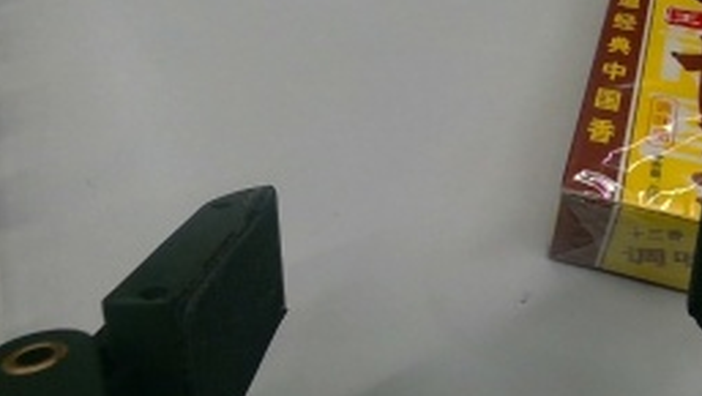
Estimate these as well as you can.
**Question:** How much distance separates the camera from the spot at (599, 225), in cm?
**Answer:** 11.8 cm

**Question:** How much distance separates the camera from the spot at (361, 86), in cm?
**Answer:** 17.8 cm

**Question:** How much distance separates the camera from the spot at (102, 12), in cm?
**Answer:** 21.9 cm

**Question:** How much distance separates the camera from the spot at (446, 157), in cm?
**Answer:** 15.6 cm

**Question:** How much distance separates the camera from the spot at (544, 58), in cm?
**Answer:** 17.8 cm

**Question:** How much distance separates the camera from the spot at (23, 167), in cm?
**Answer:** 17.2 cm

